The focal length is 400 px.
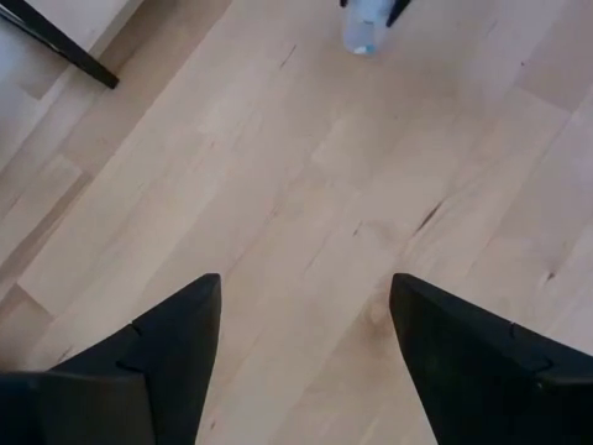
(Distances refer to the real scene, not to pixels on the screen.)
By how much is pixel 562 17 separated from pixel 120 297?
1.333 ft

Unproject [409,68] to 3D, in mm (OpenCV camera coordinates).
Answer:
(89, -122, 324)

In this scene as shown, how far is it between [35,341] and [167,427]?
0.300m

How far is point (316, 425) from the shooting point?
273mm

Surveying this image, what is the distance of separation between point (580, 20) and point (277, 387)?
360mm

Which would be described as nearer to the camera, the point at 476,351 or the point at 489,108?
the point at 476,351

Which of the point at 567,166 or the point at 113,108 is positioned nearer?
the point at 567,166

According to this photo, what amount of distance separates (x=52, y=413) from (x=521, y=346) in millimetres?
68

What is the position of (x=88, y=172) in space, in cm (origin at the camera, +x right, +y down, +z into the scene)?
(-17.6, -4.2, 32.5)

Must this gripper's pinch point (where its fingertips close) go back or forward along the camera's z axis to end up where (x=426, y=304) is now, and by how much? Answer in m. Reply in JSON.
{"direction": "back", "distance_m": 0.023}

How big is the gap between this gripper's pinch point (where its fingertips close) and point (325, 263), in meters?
0.187

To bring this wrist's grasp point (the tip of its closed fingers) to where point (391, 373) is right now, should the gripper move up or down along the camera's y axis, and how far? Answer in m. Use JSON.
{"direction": "down", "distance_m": 0.083}

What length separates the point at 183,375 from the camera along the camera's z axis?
0.075 meters

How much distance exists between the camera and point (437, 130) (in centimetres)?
31.2

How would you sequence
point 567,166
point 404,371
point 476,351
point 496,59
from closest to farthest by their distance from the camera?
point 476,351
point 404,371
point 567,166
point 496,59

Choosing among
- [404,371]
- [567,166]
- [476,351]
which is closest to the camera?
[476,351]

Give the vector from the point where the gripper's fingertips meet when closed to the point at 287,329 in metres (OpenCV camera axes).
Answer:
(-0.009, 0.057, 0.178)

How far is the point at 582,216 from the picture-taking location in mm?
291

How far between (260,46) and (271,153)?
9.8 cm

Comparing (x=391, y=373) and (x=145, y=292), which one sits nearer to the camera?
(x=391, y=373)

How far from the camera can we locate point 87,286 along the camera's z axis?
30.5cm

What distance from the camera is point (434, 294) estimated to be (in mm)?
93

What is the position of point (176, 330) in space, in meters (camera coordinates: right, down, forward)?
(-0.022, 0.020, 0.071)

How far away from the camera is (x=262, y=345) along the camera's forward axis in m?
0.286

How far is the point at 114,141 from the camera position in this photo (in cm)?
33.0

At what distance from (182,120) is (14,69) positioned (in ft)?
0.585

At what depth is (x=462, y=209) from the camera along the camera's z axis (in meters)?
0.298
